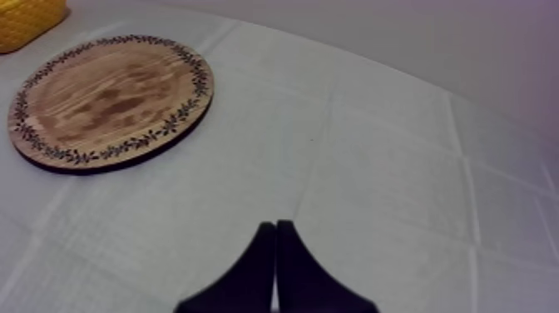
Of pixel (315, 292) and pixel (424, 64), pixel (315, 292) is higher.
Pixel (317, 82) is 0.00 m above the table.
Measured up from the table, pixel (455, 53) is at 0.08 m.
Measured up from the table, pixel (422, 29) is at 0.09 m.
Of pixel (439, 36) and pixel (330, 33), pixel (330, 33) is lower.
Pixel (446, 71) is 0.04 m above the table.
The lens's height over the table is 0.26 m.
